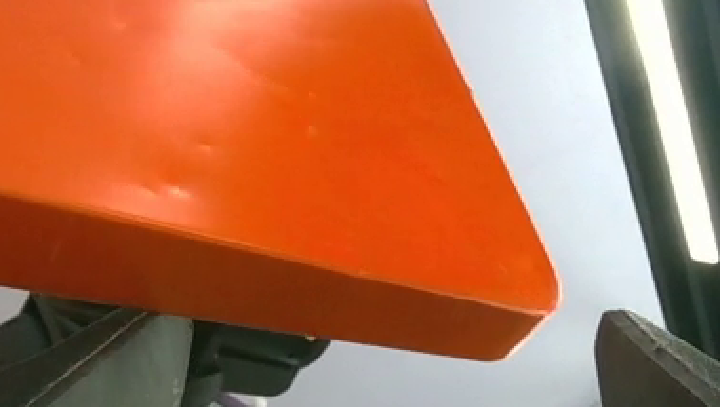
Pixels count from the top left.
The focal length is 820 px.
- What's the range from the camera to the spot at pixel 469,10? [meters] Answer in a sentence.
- The spot at pixel 469,10 sits 0.818 m from the camera.
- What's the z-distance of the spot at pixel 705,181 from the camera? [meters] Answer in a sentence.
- The spot at pixel 705,181 sits 2.247 m from the camera.
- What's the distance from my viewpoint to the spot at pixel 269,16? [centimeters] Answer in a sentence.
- The camera is separated from the spot at pixel 269,16 by 18.9 cm.
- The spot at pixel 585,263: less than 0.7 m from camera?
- no
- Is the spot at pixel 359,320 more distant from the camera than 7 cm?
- yes
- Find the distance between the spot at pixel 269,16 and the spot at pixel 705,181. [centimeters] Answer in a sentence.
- The segment joining the spot at pixel 269,16 and the spot at pixel 705,181 has a length of 228.0 cm.
